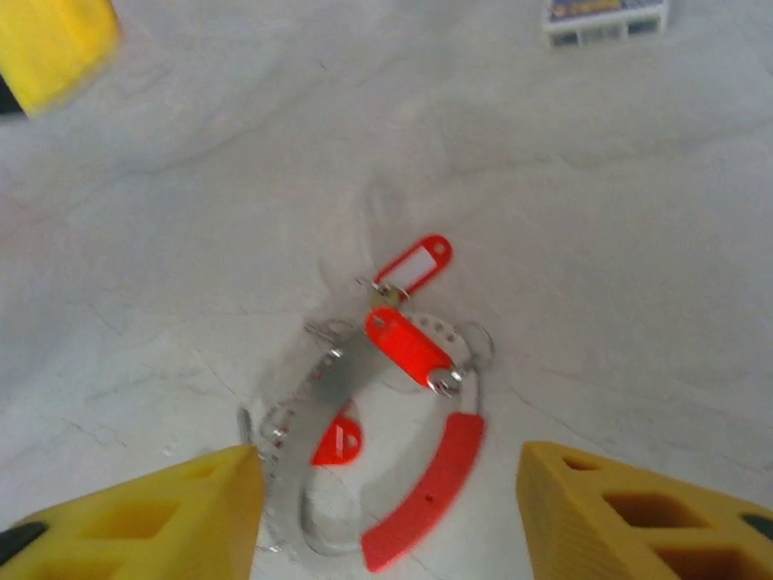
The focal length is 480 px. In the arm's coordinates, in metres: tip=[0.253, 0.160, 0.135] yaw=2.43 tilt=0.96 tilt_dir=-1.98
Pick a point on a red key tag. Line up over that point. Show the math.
Red key tag: at (428, 256)
Going straight down, the gripper lands at: (507, 494)
Error right in the picture ≈ -0.028 m
Error up in the picture ≈ 0.117 m
Picture right, in the arm's axes = (cos(yaw), sin(yaw)) = (cos(2.43), sin(2.43)) = (-0.757, 0.653)
Picture up, in the arm's axes = (-sin(yaw), cos(yaw)) = (-0.653, -0.757)
Move = error right * picture right + error up * picture up = -0.028 * (-0.757, 0.653) + 0.117 * (-0.653, -0.757) = (-0.055, -0.107) m
Goal = tip + move = (0.253, 0.160) + (-0.055, -0.107) = (0.198, 0.053) m
Length of the move = sqrt((-0.055)^2 + (-0.107)^2) = 0.120 m
Lined up before the move (within 0.02 m)? 0.120 >= 0.02, so no
